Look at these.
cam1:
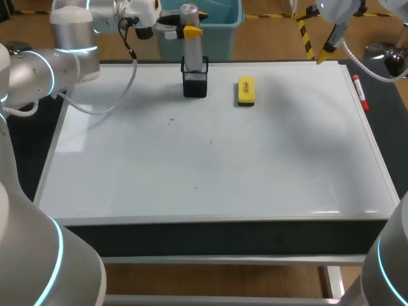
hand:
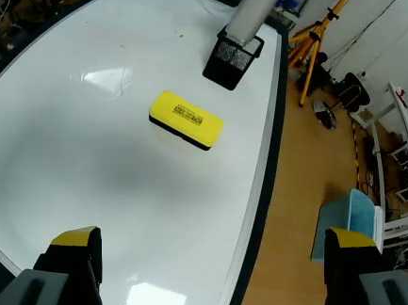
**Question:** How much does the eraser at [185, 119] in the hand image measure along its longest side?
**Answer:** About 4.5 in.

